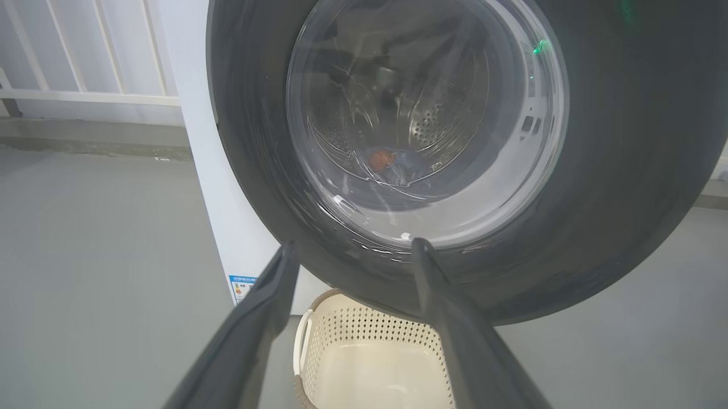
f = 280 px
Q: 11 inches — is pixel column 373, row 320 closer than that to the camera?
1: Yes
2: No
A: 2
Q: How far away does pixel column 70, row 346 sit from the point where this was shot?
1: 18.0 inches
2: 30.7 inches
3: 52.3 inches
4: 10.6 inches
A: 1
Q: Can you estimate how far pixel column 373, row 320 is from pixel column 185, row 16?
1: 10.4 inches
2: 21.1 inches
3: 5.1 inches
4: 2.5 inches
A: 2
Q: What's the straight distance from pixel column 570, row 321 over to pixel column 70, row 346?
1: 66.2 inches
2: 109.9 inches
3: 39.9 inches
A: 3
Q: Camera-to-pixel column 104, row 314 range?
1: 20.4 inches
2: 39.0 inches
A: 1
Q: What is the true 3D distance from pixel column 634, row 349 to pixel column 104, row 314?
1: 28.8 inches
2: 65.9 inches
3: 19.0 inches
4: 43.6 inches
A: 4
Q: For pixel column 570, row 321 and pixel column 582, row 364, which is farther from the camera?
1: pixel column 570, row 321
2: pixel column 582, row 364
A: 1
